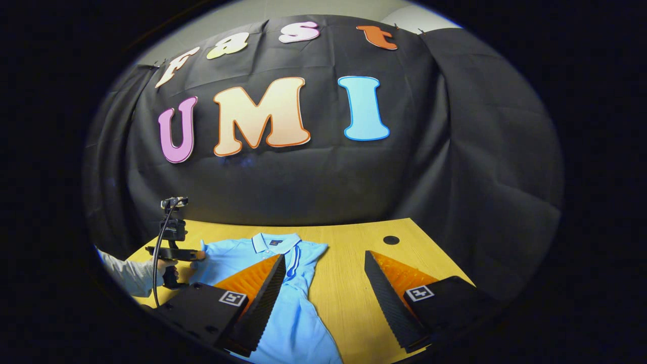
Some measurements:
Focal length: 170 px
Input: What is the distance between the camera and the spot at column 376, row 69? [cm]
Output: ~46.7 centimetres
Input: Less than 89 centimetres from the camera: is that where the spot at column 283, row 93 is? Return a boolean.
Output: true
Input: what is distance of the spot at column 436, row 97 to the camera
[cm]
Output: ~50.3 centimetres
Input: Where along the depth axis is the spot at column 303, row 143, counting from the camera? [cm]
Output: ~52.1 centimetres
Input: depth of the spot at column 323, row 153
[cm]
Output: ~53.2 centimetres
